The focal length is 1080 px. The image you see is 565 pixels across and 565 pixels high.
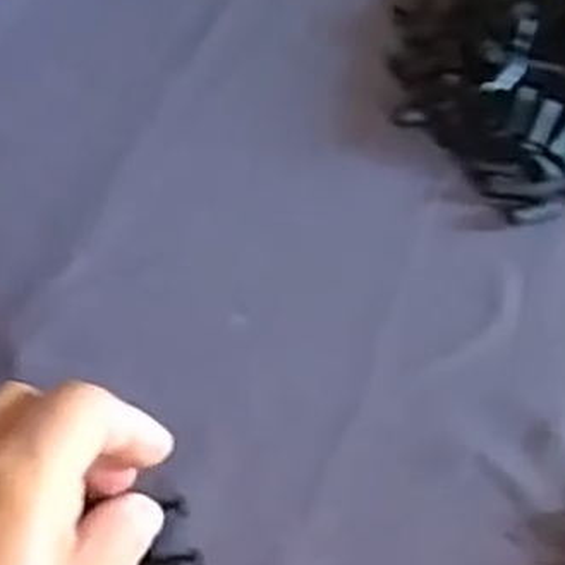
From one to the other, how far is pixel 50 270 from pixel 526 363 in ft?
0.606

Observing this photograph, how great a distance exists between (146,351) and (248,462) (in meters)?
0.060

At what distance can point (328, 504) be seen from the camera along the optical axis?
1.236 ft

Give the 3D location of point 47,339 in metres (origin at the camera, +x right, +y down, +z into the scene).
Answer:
(-0.090, 0.021, 0.406)

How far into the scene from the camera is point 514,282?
43.0 centimetres

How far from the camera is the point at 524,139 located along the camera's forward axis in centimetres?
45.2

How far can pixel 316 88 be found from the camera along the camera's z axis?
0.482 meters

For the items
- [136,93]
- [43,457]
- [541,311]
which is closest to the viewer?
[43,457]

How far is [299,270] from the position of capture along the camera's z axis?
43.2cm

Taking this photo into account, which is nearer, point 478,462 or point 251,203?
point 478,462

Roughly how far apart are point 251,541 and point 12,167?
0.180 m

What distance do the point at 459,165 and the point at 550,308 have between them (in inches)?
2.85

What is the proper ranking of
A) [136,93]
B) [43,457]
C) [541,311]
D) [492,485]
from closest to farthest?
[43,457]
[492,485]
[541,311]
[136,93]

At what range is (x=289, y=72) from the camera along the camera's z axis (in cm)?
48.6

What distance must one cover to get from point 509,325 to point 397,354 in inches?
1.76

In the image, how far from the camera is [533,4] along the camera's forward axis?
0.472m

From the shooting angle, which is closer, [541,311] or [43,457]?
[43,457]

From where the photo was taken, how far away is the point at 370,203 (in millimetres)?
448

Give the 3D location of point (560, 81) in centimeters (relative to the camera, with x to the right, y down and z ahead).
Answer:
(11.2, -8.1, 45.5)

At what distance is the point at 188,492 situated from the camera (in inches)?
14.73

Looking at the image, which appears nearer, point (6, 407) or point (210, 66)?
point (6, 407)

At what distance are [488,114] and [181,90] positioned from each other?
5.13 inches

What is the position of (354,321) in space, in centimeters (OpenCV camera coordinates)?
(2.8, 1.5, 42.1)
